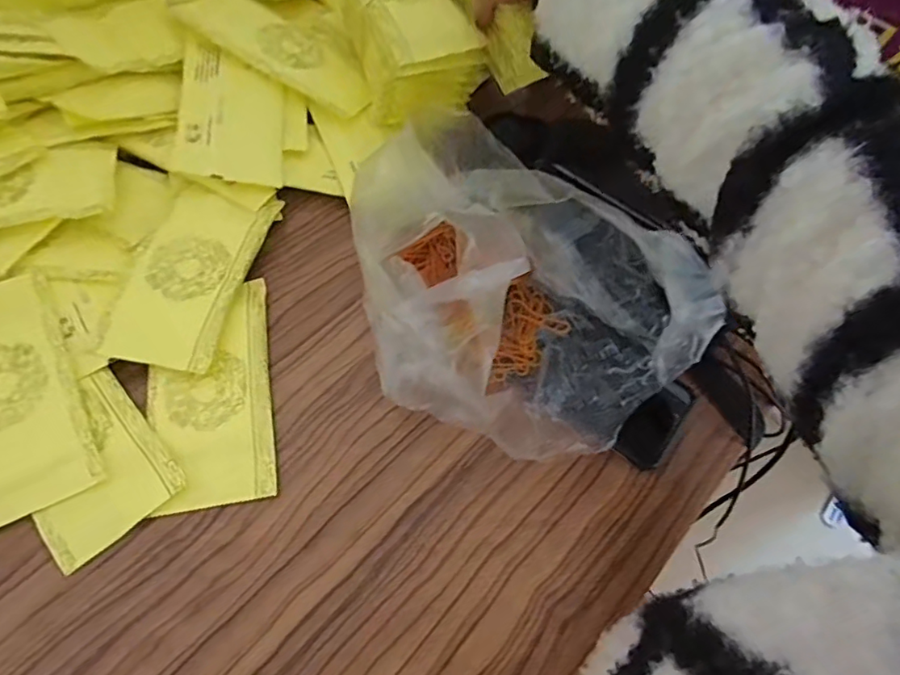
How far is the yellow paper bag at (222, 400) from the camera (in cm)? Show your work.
Edges: (244, 284), (257, 501)
Actual size ≈ 15.5 cm
Apparent size = √((257 − 244)² + (501 − 284)²) = 217 px
Focal length ≈ 520 px
Distance = focal length × actual size / apparent size = 520 × 15.5 / 217 = 37.1 cm
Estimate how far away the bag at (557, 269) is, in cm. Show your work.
Edges: (363, 163), (698, 360)
Actual size ≈ 25.6 cm
Apparent size = √((698 − 363)² + (360 − 163)²) = 389 px
Distance = focal length × actual size / apparent size = 520 × 25.6 / 389 = 34.2 cm
